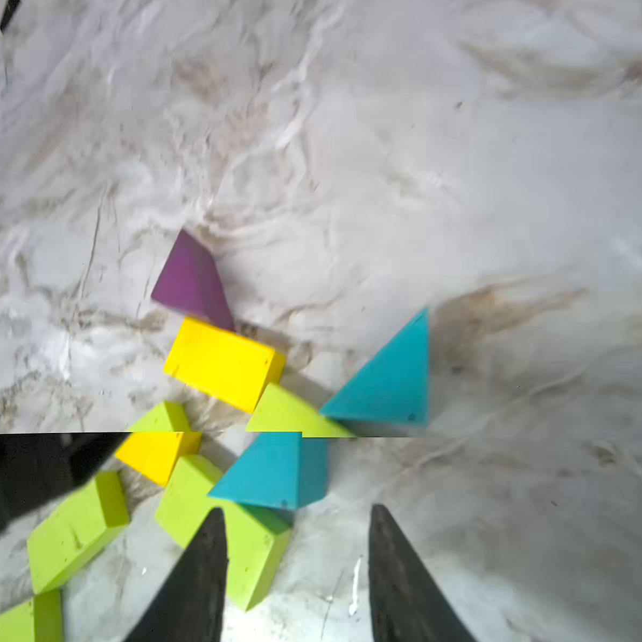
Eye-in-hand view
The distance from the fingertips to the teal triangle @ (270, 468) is 5 centimeters.
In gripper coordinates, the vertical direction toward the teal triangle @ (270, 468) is down.
